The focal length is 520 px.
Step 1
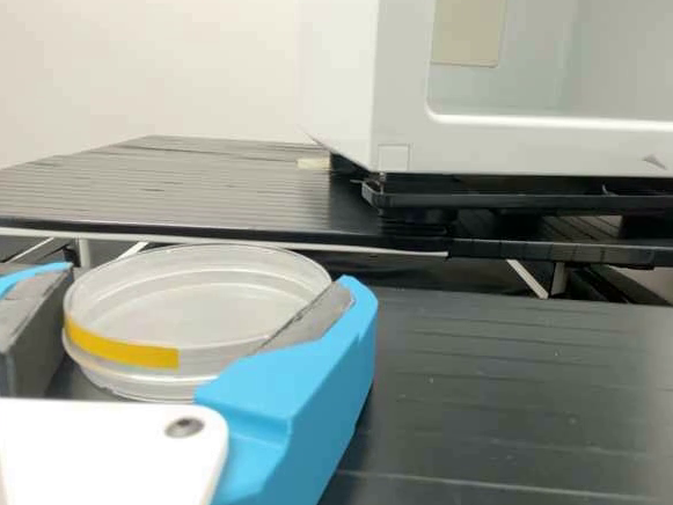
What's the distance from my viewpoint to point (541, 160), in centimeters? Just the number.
39.4
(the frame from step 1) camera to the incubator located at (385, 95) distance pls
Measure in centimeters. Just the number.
36.3
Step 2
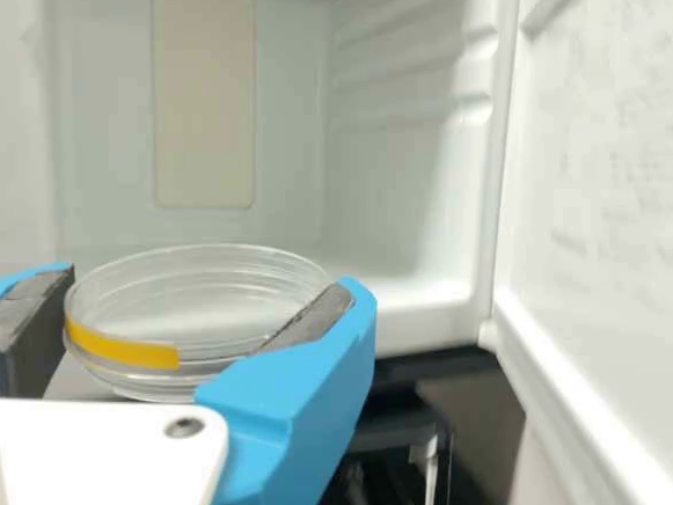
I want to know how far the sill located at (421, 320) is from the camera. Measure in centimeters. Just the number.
36.0
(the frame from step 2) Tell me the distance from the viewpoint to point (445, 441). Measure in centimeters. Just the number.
40.4
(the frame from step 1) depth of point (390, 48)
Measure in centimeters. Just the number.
35.2
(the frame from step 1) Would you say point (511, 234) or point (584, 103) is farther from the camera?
point (584, 103)
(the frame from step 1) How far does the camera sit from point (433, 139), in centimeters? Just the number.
37.8
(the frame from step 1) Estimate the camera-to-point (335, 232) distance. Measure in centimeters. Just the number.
40.4
